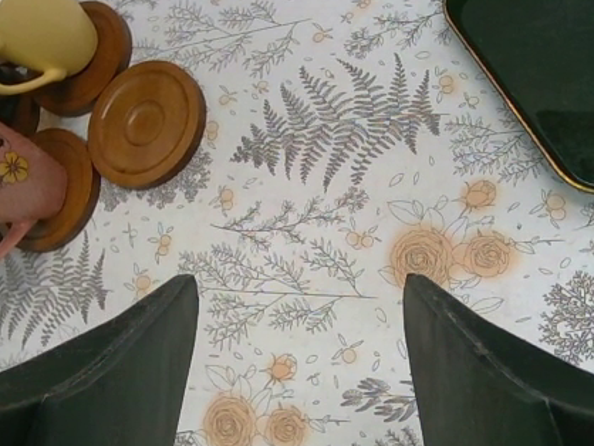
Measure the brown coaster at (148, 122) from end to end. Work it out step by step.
True size ≈ 10.4 cm
Edge pixels: (111, 179), (182, 72)
Apparent size = √((182 − 111)² + (179 − 72)²) = 128 px
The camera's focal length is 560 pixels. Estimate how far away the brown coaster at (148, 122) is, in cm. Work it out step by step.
Depth = focal length × true size / apparent size = 560 × 10.4 / 128 = 45.5 cm
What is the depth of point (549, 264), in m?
0.331
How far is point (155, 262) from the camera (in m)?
0.431
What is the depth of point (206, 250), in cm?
41.7
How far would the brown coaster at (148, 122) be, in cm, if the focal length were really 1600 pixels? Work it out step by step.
Depth = focal length × true size / apparent size = 1600 × 10.4 / 128 = 130.0 cm
